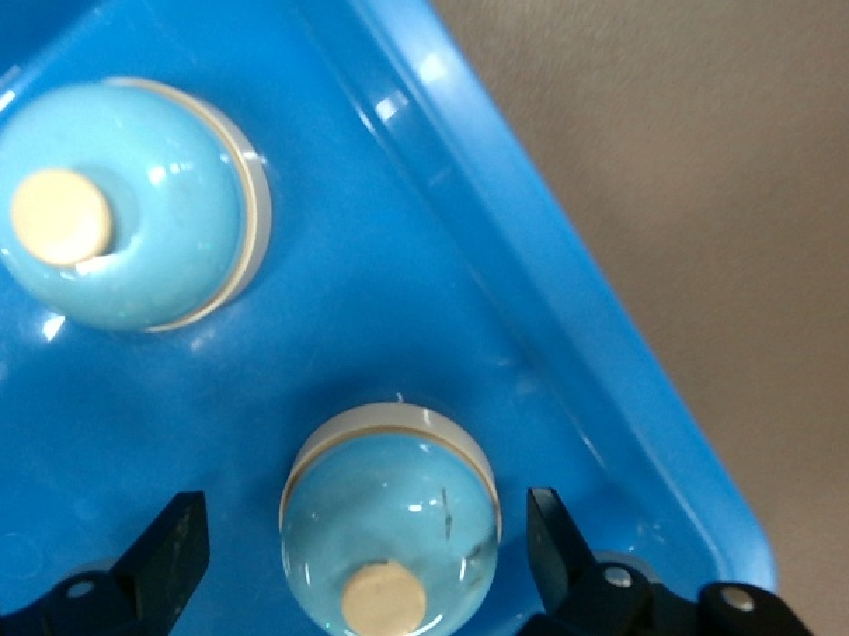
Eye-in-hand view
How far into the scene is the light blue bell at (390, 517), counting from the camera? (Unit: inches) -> Around 5 in.
